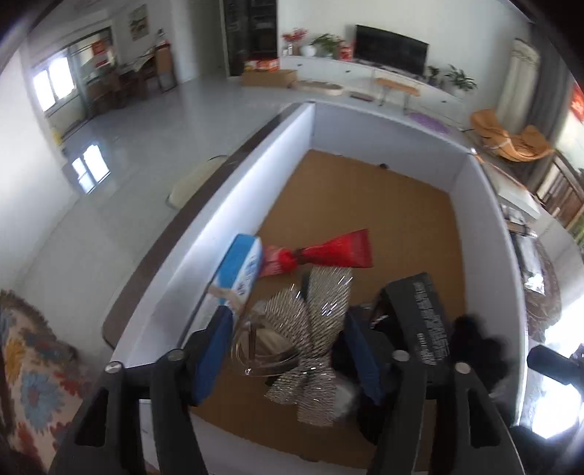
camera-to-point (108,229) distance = 1058 mm
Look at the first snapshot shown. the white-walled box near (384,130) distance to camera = 330 mm
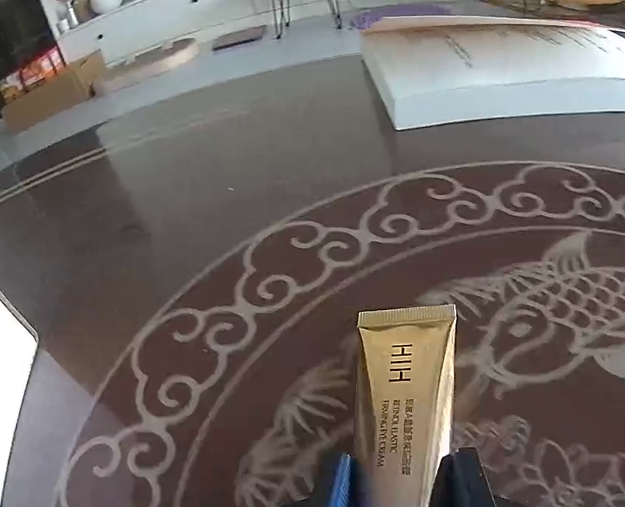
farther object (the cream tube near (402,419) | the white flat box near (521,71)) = the white flat box
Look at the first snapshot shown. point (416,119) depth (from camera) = 1953 mm
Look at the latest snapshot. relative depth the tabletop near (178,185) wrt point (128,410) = 108 mm
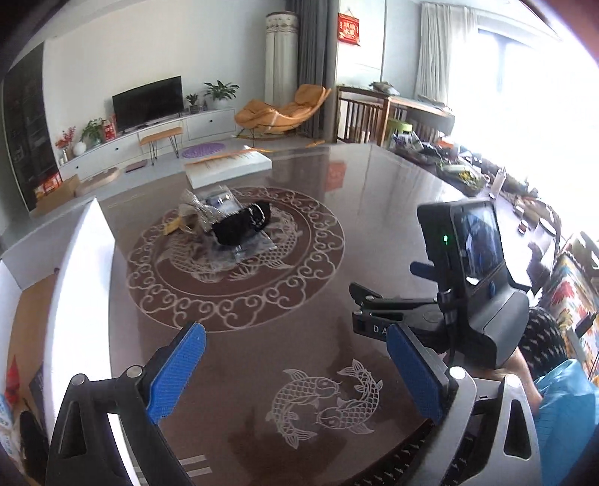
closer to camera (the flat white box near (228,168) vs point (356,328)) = point (356,328)
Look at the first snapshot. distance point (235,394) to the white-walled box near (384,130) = 417 mm
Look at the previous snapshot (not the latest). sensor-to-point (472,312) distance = 158 mm
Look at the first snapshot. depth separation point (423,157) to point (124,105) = 2406 mm
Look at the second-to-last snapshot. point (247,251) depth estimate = 208 mm
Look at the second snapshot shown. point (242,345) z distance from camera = 171 mm
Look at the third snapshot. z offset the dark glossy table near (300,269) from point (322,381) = 108 mm
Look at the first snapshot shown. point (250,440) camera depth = 137 mm
